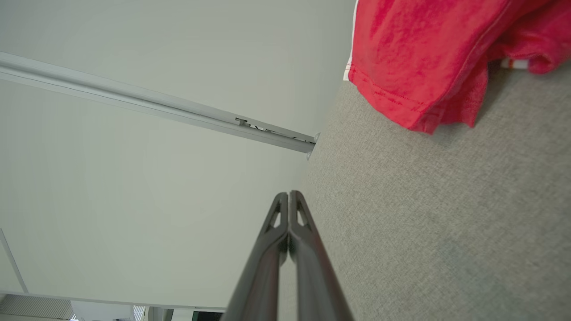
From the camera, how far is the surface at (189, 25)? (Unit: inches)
22.2 inches
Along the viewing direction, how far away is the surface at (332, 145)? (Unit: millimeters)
371 millimeters
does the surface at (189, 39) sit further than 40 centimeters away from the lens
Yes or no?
yes
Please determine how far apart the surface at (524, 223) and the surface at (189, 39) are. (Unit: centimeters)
72.3 centimeters
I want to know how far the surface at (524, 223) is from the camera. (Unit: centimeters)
10.3 centimeters
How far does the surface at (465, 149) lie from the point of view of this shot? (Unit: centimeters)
14.2 centimeters
